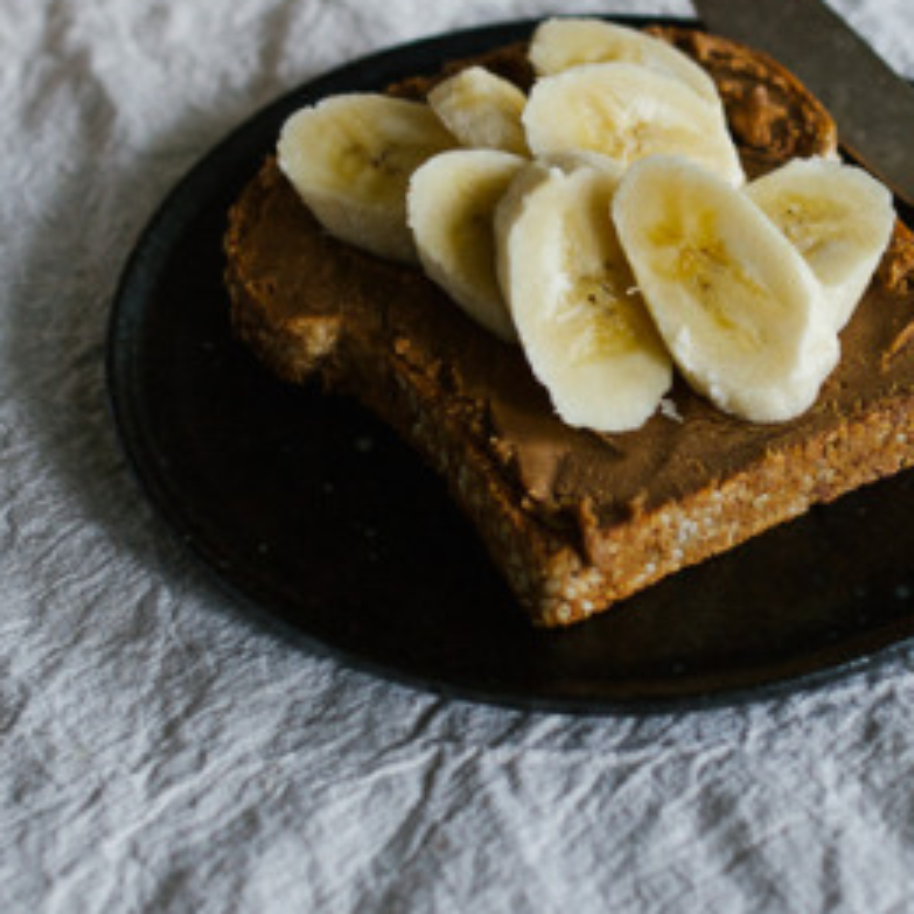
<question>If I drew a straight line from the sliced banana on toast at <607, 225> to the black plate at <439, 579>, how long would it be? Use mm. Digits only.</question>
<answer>73</answer>
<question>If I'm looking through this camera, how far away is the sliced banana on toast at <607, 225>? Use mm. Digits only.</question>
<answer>542</answer>
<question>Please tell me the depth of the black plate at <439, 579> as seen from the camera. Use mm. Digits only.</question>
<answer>532</answer>
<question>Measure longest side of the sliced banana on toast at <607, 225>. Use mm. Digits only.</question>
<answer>112</answer>
